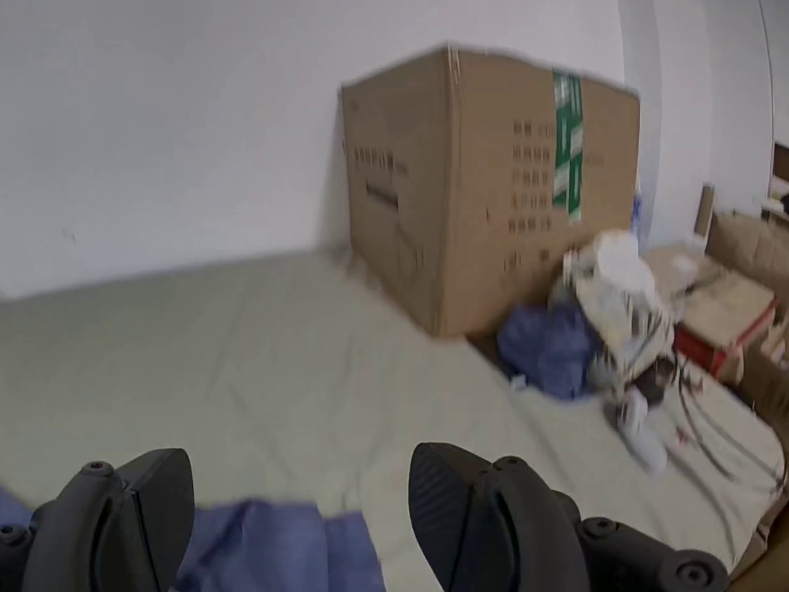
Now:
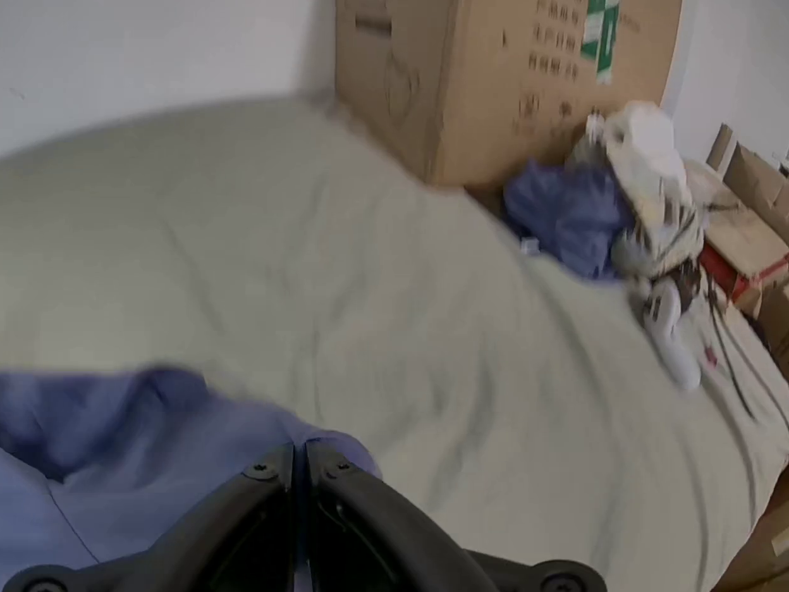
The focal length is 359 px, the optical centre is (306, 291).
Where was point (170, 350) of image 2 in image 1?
[250, 488]
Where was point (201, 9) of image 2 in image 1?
[233, 173]
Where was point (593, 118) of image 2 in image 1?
[568, 255]
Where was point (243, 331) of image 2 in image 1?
[304, 473]
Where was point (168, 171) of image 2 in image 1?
[220, 333]
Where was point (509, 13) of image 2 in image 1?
[490, 192]
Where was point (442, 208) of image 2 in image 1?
[448, 358]
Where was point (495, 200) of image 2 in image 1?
[491, 342]
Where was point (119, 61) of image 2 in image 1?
[162, 216]
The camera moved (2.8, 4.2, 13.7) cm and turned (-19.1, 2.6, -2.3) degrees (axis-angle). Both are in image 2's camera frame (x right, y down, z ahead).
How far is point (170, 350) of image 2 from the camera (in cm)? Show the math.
In image 1: (250, 488)
Lens distortion: too large to triangulate
Estimated depth: about 30.2 cm
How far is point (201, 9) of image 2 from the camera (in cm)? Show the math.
In image 1: (233, 173)
Lens distortion: too large to triangulate
Estimated depth: about 71.5 cm
